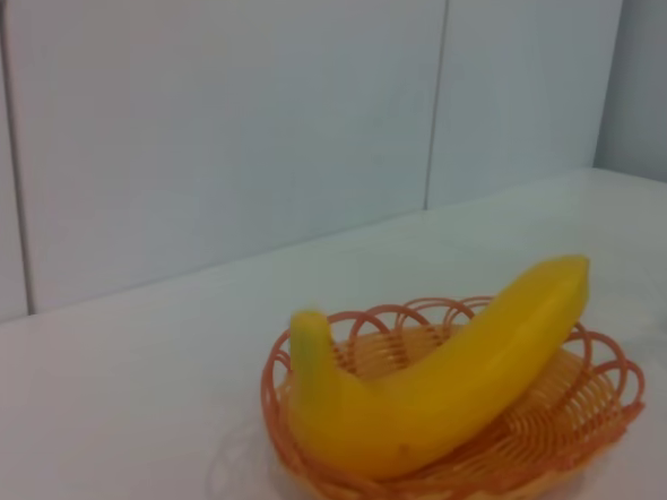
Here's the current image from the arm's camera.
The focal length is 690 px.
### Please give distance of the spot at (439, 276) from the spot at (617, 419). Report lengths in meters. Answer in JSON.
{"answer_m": 0.234}

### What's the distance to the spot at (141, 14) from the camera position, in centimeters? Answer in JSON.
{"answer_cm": 40.3}

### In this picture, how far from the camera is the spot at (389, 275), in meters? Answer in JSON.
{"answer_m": 0.511}

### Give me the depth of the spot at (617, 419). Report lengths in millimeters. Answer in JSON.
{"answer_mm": 289}

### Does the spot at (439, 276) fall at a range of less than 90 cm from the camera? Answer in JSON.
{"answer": true}

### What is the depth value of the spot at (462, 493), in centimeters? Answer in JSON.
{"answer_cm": 23.5}

